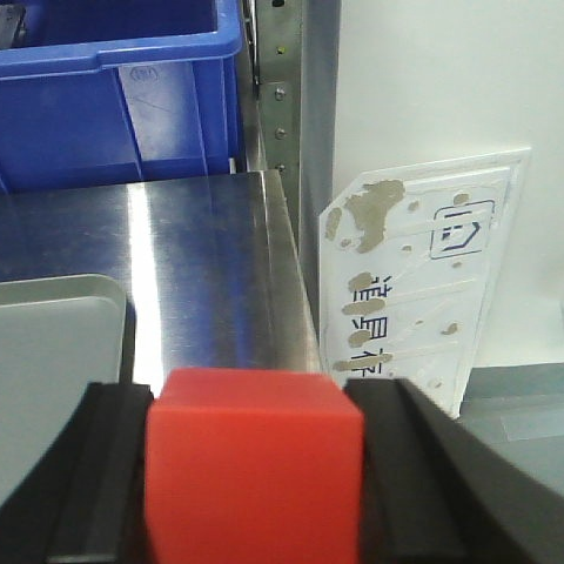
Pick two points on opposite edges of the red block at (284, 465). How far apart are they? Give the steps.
Physical size ~ 3.2 cm
Edges: (146, 465), (363, 465)
Size in the image = 363 - 146 = 217 px
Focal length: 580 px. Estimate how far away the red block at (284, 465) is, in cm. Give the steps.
Distance = focal length * physical size / size in the image = 580 * 3.2 / 217 = 8.6 cm
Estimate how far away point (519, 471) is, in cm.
8.0
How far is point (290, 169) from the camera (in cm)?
74.4
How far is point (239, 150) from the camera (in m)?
0.580
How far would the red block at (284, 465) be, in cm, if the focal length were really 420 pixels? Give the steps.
Distance = focal length * physical size / size in the image = 420 * 3.2 / 217 = 6.2 cm
